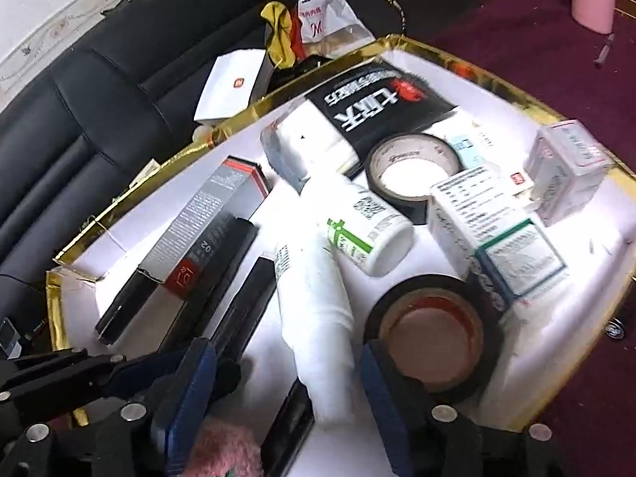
Question: I'm curious how wide the white bottle near (363, 226) is. (in inches)
Answer: 1.3 inches

Question: What distance is the white bottle near (363, 226) from the camera at, in inches?
Answer: 6.0 inches

Question: distance camera the black tape roll near (446, 294)
(in inches)
Answer: 5.3 inches

